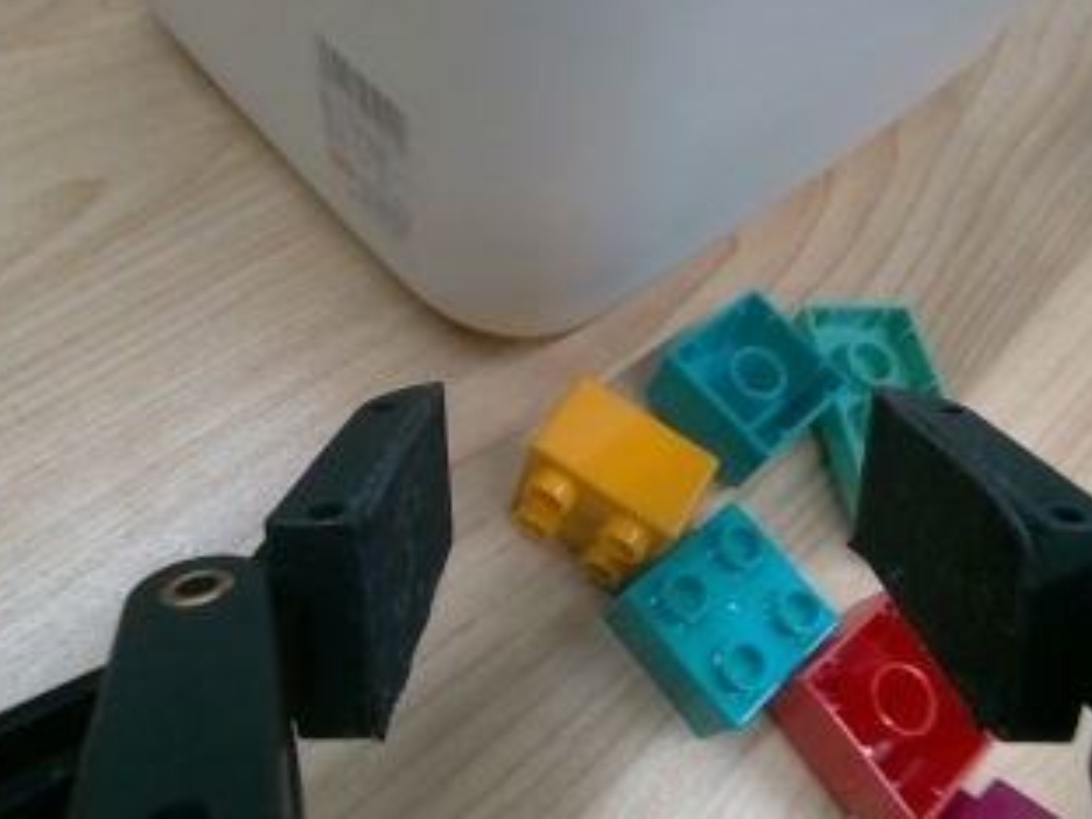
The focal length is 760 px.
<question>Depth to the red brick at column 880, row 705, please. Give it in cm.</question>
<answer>14.6</answer>
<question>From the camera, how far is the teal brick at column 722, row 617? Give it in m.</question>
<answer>0.144</answer>
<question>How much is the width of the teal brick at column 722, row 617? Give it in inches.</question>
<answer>1.3</answer>
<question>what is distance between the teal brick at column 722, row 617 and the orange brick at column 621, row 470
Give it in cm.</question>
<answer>3.5</answer>
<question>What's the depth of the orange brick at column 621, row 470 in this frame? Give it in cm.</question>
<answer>13.9</answer>
